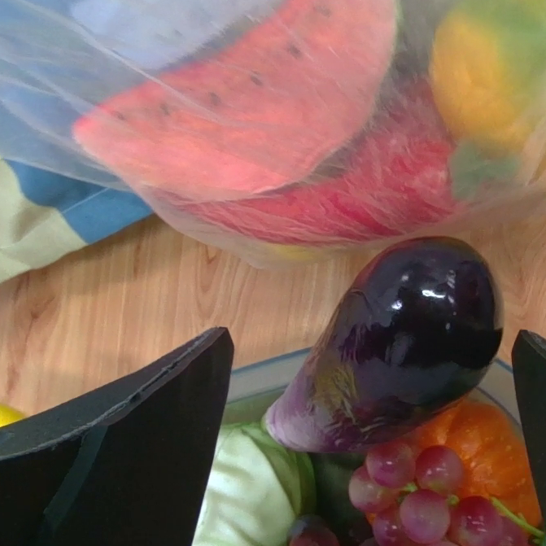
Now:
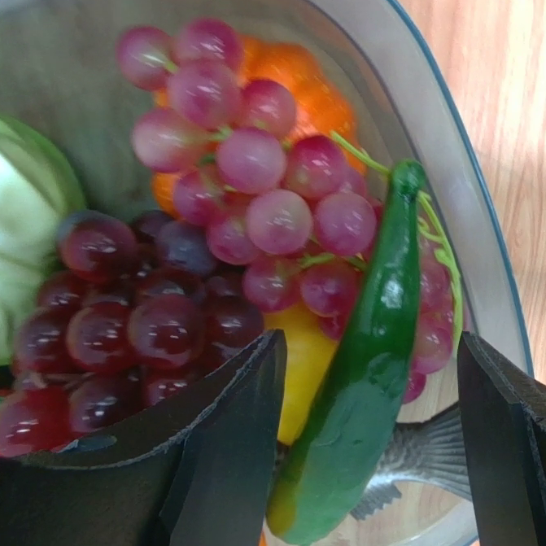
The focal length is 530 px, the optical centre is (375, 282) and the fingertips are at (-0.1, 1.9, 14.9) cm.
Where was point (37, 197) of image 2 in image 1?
[285, 500]
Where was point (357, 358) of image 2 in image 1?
out of view
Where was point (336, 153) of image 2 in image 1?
[492, 515]
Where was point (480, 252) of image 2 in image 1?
out of view
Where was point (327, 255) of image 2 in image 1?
out of view
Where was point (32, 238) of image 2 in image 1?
[274, 530]
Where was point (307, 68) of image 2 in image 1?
[495, 431]
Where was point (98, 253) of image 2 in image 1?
out of view
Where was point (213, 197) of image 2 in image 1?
[401, 531]
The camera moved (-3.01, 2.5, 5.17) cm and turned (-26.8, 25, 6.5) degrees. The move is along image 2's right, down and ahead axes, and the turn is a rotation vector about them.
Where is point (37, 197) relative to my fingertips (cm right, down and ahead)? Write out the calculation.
In image 1: (285, 500)
Lens distortion: small
Without the rotation = (285, 500) rotated by (26.8, -25, -6.5) degrees = (42, 275)
Disparity in y = 275 - 197 = 78 px
Pixels from centre = 275 - 282 = -7 px
Depth = (focal length × move down - pixels from centre × move ahead) / disparity = (530 × 2.5 - (-7) × 5.17) / 78 = (1325 - (-36.19)) / 78 = 1361.19 / 78 = 17.5 cm
Right of the camera ≈ -11.4 cm
Down from the camera ≈ -2.8 cm
From the fingertips = (right, down, depth) - fingertips = (-11.4, -2.8, 17.5) - (-0.1, 1.9, 14.9) = (-11.3, -4.7, 2.6) cm
Between the fingers? no
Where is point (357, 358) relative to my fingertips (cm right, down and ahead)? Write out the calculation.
In image 1: out of view, so can't triangulate
Depth ≈ 14.6 cm
Right of the camera = (x - centre x) × depth / focal length = (357 - 375) × 14.6 / 530 = -0.5 cm
Down from the camera = (y - centre y) × depth / focal length = (358 - 282) × 14.6 / 530 = 2.1 cm
From the fingertips = (right, down, depth) - fingertips = (-0.5, 2.1, 14.6) - (-0.1, 1.9, 14.9) = (-0.4, 0.2, -0.3) cm
Between the fingers? yes
